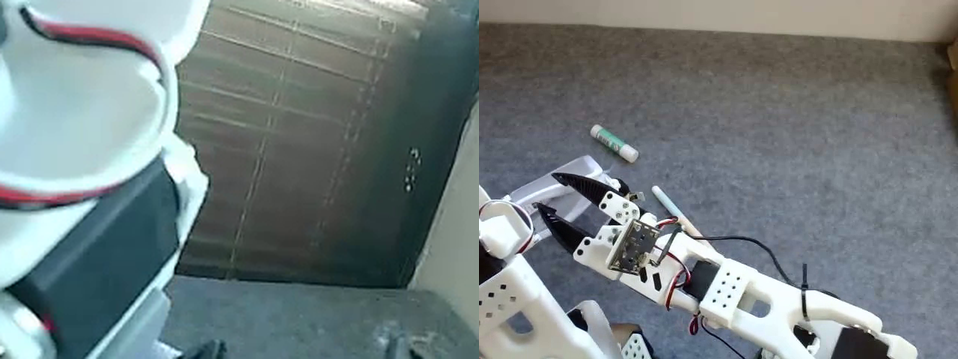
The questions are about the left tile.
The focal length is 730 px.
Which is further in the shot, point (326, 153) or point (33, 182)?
point (326, 153)

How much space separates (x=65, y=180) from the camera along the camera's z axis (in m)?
0.093

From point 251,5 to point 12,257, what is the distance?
1.850 ft

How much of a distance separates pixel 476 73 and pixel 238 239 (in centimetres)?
27.3

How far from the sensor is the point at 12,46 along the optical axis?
0.114 metres

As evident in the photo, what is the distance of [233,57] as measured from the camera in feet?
2.099

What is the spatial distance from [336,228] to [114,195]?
62.9 cm

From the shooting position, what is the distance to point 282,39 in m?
0.648

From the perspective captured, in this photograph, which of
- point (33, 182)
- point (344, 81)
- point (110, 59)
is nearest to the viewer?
point (33, 182)

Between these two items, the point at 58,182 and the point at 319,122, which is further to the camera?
the point at 319,122

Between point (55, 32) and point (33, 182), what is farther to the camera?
point (55, 32)

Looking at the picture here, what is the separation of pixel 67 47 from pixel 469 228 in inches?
24.12

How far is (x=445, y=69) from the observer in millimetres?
688

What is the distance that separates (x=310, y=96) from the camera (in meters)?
0.673

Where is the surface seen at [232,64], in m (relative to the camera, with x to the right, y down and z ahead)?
(-0.006, -0.099, 0.641)

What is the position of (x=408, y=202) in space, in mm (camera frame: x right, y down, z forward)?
(168, 22, 721)

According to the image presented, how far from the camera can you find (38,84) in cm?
11.0

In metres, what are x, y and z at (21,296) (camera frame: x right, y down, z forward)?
(-0.028, 0.015, 0.096)

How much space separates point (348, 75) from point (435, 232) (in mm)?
182

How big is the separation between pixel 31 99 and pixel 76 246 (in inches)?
0.91

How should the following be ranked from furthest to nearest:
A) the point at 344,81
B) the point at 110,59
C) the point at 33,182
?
the point at 344,81, the point at 110,59, the point at 33,182

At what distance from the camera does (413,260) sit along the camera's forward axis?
0.738 m

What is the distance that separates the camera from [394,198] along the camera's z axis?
72.6cm
